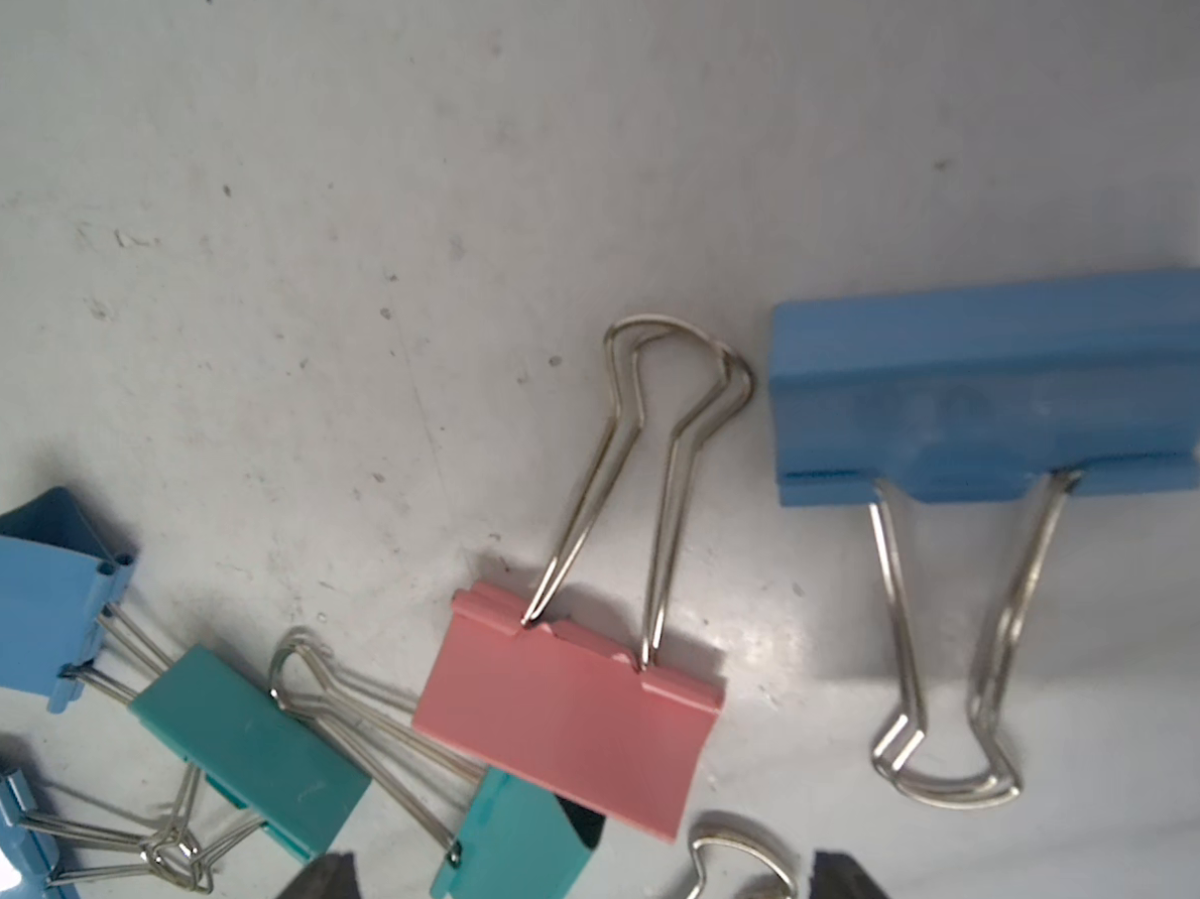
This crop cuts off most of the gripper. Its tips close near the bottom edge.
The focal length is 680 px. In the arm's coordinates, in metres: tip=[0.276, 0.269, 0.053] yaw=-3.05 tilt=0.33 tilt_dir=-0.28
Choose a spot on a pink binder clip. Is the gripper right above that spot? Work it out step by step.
Pink binder clip: pixel (564, 709)
Spot straight below the gripper: (629, 773)
Gap right in the image ≈ -0.013 m
Gap up in the image ≈ 0.008 m
Image right, in the arm's axes = (cos(yaw), sin(yaw)) = (cos(-3.05), sin(-3.05)) = (-0.996, -0.091)
Image up, in the arm's axes = (-sin(yaw), cos(yaw)) = (0.091, -0.996)
Move = gap right × image right + gap up × image up = -0.013 × (-0.996, -0.091) + 0.008 × (0.091, -0.996) = (0.014, -0.007) m
Goal = tip + move = (0.276, 0.269) + (0.014, -0.007) = (0.290, 0.262) m
Distance to move = √(0.014² + (-0.007)²) = 0.016 m
Lined up (within 0.02 m)? 0.016 < 0.02, so yes
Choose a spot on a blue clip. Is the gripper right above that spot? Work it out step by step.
Blue clip: pixel (46, 573)
Spot straight below the gripper: (629, 773)
Gap right in the image ≈ -0.131 m
Gap up in the image ≈ 0.016 m
Image right, in the arm's axes = (cos(yaw), sin(yaw)) = (cos(-3.05), sin(-3.05)) = (-0.996, -0.091)
Image up, in the arm's axes = (-sin(yaw), cos(yaw)) = (0.091, -0.996)
Move = gap right × image right + gap up × image up = -0.131 × (-0.996, -0.091) + 0.016 × (0.091, -0.996) = (0.132, -0.004) m
Goal = tip + move = (0.276, 0.269) + (0.132, -0.004) = (0.408, 0.265) m
Distance to move = √(0.132² + (-0.004)²) = 0.132 m
Lined up (within 0.02 m)? 0.132 ≥ 0.02, so no
